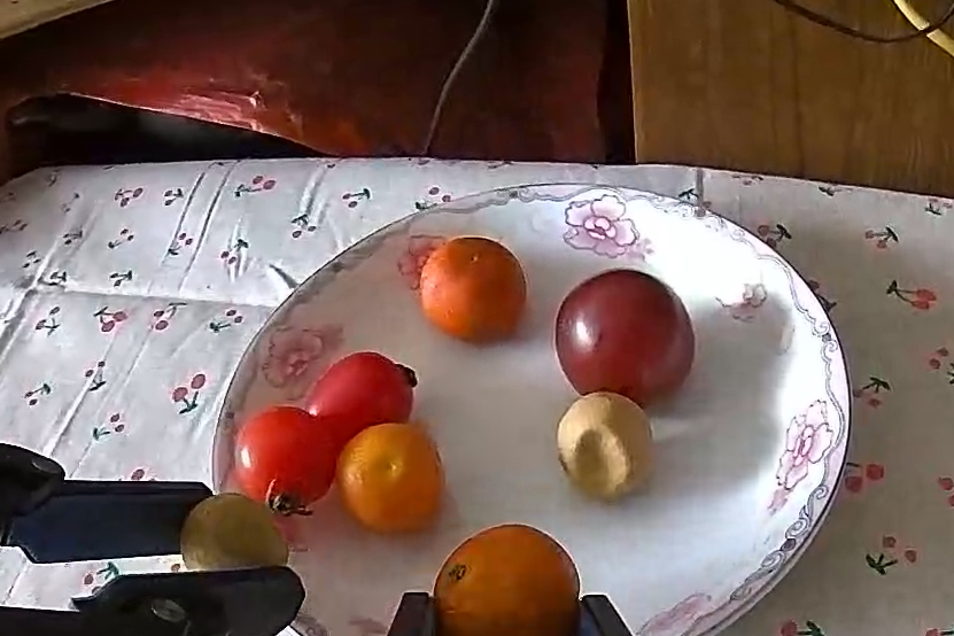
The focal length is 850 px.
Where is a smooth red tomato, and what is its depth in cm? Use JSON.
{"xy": [625, 327], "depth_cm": 23.8}
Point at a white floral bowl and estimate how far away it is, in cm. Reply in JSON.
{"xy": [733, 503], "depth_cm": 22.8}
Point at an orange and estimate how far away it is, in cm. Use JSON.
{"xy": [503, 591], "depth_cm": 13.9}
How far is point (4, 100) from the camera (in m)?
0.407
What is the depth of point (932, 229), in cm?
28.5
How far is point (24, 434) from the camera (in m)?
0.303
